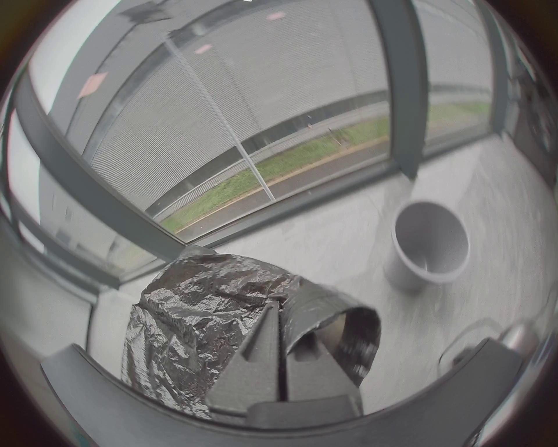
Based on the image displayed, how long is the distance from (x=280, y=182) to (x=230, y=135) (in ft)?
1.015

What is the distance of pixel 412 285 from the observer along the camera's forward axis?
33.9 cm

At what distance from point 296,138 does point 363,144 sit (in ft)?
1.114

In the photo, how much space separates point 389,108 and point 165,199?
1.141 metres

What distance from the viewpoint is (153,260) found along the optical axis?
994 millimetres

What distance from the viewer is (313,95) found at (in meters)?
0.427

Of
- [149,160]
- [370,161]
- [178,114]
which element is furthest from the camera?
[370,161]

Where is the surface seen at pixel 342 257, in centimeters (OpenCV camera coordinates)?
(24.9, 12.8, 56.3)

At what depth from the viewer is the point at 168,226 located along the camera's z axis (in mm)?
773

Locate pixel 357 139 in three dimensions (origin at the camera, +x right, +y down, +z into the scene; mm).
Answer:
(362, -390, 587)

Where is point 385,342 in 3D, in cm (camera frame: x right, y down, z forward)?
(33.7, 37.6, 33.8)

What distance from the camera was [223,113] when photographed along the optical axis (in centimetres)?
43.2

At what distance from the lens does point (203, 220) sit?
0.794 m

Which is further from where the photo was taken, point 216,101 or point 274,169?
point 274,169

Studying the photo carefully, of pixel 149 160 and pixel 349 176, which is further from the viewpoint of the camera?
pixel 349 176

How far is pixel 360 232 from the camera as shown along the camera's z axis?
587mm

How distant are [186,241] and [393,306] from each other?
1117 mm

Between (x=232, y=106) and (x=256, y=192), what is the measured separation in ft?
1.296

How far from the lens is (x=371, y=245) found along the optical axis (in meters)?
0.538

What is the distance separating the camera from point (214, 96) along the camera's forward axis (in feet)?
1.247

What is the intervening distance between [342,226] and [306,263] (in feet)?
0.752

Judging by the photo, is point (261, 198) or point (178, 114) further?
point (261, 198)

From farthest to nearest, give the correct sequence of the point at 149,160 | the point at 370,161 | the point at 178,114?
the point at 370,161, the point at 149,160, the point at 178,114
